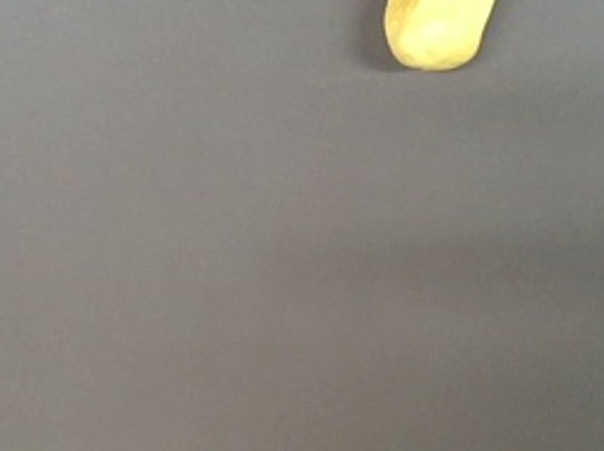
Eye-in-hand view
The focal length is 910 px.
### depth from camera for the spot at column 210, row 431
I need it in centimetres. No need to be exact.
63

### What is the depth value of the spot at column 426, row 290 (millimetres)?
618

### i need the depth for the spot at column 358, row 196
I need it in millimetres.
599

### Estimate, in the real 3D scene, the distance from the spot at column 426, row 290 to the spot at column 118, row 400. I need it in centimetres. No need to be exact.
22

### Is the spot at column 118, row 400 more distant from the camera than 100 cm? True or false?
False.

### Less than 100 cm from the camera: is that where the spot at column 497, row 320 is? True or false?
True.

